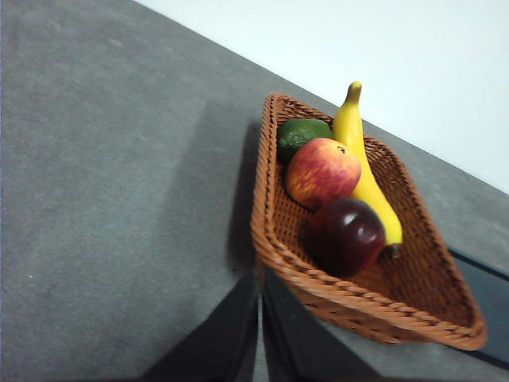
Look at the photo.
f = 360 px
Of the two sideways gaps around the plum, is the gap to the left border the larger one? Answer in JSON.
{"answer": "yes"}
Would shoving the plum rightward bring it closer to the middle of the picture? Answer in JSON.
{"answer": "no"}
